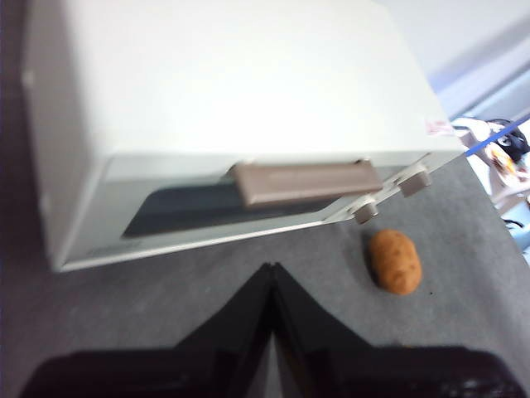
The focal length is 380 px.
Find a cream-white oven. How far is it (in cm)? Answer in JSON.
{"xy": [195, 123], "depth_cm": 21.1}
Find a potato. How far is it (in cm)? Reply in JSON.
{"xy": [396, 264], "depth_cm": 49.4}
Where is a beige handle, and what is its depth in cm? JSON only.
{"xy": [266, 186], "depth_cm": 23.6}
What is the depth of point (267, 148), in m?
0.233
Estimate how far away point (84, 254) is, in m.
0.293
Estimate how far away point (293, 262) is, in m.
0.465
